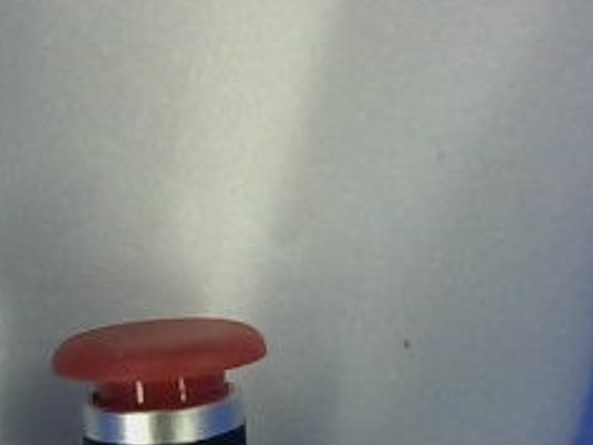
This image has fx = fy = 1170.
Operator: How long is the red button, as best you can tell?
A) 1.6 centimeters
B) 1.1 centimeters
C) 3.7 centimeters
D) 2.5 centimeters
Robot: C
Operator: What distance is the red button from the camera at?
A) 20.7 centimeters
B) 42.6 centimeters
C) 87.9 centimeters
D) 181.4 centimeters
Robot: A
